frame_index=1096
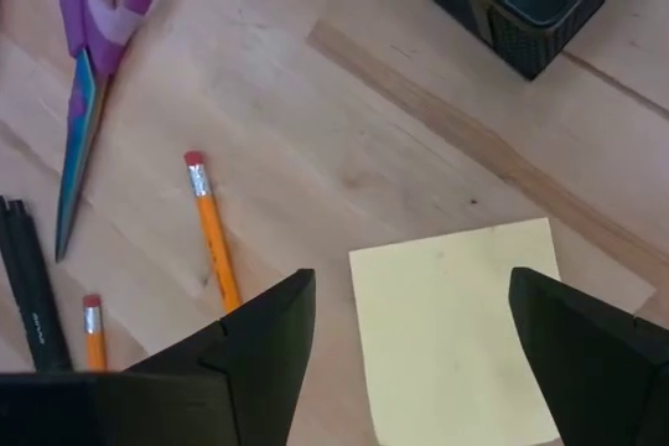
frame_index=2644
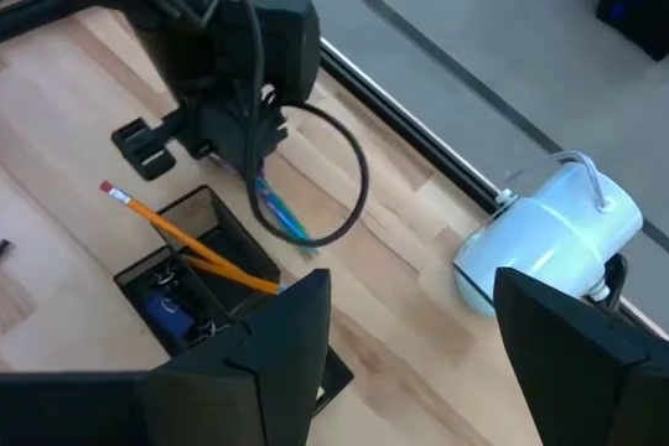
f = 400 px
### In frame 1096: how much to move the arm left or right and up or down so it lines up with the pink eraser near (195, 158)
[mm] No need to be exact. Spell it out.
left: ninety-six millimetres; up: eighteen millimetres

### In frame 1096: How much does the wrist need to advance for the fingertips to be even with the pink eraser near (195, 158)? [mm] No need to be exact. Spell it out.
eighty-four millimetres

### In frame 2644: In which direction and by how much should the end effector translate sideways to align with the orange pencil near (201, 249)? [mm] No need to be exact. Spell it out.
left: one hundred seventy millimetres

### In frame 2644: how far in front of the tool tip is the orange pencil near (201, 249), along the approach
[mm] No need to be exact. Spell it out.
two hundred twenty-five millimetres

